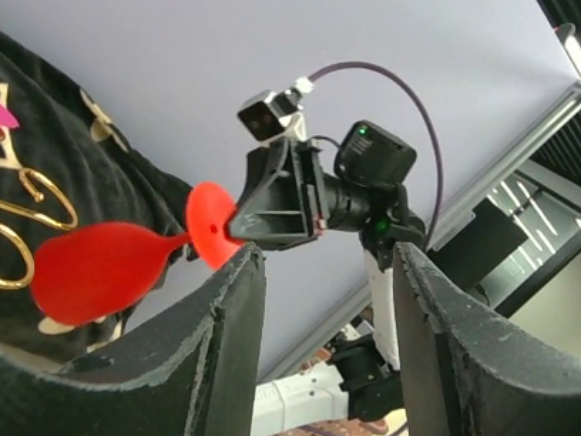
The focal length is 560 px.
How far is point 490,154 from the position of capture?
1.007m

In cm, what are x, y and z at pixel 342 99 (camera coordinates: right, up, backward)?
(8.4, 19.2, -88.7)

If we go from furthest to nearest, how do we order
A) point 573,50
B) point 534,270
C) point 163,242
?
point 534,270, point 573,50, point 163,242

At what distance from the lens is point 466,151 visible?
0.990 meters

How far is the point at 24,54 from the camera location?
0.729 metres

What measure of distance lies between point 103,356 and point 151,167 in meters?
0.753

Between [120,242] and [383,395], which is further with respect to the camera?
[383,395]

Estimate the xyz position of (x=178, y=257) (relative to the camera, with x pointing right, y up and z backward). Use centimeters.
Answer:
(-17.0, -5.9, -87.2)

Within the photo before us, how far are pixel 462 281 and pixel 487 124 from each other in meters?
0.332

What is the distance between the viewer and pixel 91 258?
46.4 cm

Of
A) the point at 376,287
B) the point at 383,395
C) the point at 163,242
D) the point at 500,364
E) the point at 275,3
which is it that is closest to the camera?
the point at 500,364

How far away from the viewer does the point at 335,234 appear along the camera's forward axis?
3.324 ft

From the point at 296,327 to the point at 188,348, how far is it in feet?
3.334

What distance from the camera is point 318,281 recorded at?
1048 millimetres

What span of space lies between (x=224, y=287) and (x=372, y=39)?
81.2 centimetres

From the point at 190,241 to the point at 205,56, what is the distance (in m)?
0.436

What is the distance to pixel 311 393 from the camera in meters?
0.710

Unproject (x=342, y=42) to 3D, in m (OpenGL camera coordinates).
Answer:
(0.081, 0.273, -0.844)

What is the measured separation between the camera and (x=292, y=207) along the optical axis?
1.669ft

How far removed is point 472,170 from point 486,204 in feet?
0.528

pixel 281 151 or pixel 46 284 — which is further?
pixel 281 151

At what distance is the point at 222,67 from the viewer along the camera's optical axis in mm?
819
